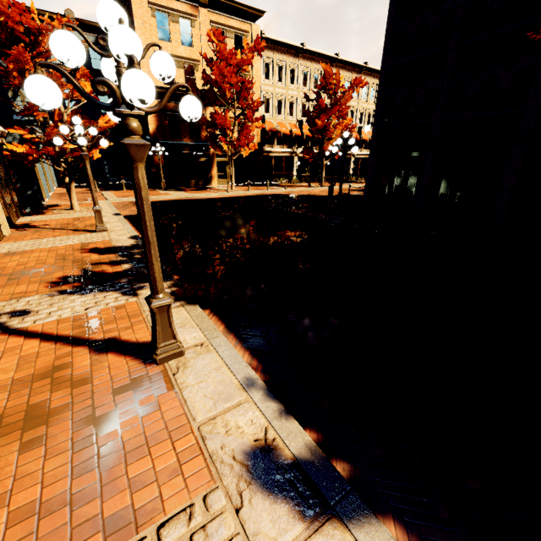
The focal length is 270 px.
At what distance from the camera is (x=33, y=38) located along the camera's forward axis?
447 inches

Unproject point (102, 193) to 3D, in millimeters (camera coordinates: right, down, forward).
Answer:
(-12939, -5899, 20859)

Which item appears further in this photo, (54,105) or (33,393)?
(33,393)

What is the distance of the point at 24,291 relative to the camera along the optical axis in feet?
17.9

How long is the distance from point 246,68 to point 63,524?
26055mm

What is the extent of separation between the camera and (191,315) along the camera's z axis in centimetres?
457

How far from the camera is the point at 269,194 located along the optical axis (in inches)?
879

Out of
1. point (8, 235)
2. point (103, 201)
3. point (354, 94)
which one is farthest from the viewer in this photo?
point (354, 94)

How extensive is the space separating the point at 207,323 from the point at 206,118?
2320 centimetres

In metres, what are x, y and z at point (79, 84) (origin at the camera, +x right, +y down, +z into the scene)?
(-1.67, -1.62, 2.37)

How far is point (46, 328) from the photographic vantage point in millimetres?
4262

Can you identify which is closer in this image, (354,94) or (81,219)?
(81,219)

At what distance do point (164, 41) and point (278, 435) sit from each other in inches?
1132

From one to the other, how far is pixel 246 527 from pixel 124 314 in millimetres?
3736

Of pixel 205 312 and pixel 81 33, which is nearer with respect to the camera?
pixel 81 33

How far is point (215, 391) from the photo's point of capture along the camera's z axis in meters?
3.09

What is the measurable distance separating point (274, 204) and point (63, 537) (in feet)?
53.3

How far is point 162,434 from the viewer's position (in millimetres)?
2635

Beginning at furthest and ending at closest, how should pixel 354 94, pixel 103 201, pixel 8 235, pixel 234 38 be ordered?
pixel 354 94, pixel 234 38, pixel 103 201, pixel 8 235

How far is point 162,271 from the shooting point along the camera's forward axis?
6359 millimetres

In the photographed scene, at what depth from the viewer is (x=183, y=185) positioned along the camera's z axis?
25.8m

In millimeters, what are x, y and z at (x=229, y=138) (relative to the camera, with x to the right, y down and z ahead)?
(-3401, -10973, 22438)

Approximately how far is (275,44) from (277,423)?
33658 millimetres
